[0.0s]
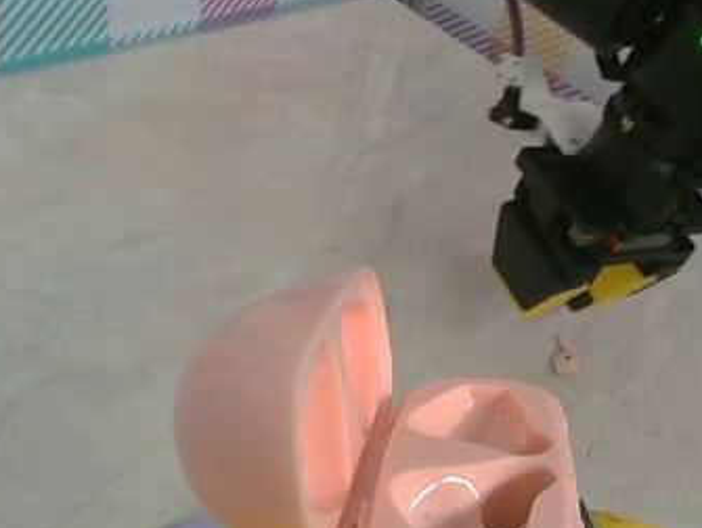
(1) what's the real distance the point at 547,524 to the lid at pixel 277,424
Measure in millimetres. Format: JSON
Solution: {"result_mm": 25}
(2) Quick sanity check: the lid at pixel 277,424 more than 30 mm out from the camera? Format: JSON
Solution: {"result": true}
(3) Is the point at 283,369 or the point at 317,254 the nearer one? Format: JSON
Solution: {"result": "point at 283,369"}
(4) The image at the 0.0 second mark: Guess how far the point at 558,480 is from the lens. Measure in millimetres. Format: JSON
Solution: {"result_mm": 77}
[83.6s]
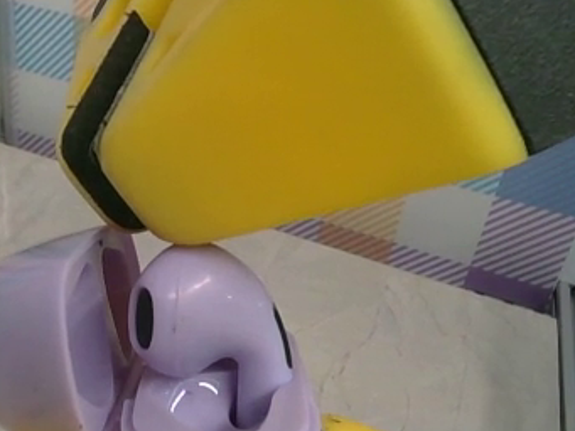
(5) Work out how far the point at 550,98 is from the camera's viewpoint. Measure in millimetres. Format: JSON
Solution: {"result_mm": 64}
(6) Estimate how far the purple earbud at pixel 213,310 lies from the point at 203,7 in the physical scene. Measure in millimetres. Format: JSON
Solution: {"result_mm": 30}
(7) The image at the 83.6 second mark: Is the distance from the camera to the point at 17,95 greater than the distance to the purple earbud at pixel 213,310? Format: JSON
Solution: {"result": true}
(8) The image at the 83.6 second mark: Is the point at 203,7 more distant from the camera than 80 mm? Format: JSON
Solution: {"result": false}
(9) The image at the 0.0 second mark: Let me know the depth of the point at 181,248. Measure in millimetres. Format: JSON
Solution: {"result_mm": 511}
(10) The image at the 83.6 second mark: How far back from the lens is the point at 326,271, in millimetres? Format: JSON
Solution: {"result_mm": 682}
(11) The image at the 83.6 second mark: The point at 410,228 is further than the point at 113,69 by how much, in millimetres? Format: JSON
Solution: {"result_mm": 690}
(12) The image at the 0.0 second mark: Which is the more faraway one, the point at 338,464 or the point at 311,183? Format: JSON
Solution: {"result": "point at 311,183"}
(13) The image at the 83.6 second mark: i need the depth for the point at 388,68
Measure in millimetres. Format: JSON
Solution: {"result_mm": 60}
